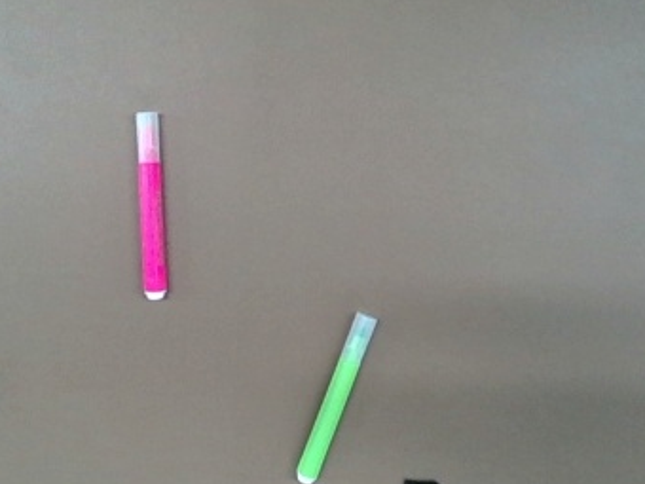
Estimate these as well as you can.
Depth of the green pen at (336, 401) from the viewer (inches)? Format: JSON

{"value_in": 20.9}

Camera-to-spot at (638, 464) range (inches)? Format: JSON

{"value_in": 22.3}

Given 8 inches, is the pink pen at (148, 205) nearer the camera than that? Format: JSON

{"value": false}

How distant is the green pen at (336, 401) from the pink pen at (148, 205) (inches)? Format: JSON

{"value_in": 7.6}

The spot at (217, 431) — depth (inches)? Format: JSON

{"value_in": 21.2}

For this image, is the spot at (103, 211) less than 30 inches away from the camera? Format: JSON

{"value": true}

What's the camera's distance to the spot at (19, 88) (inches)? Format: JSON

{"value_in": 19.6}

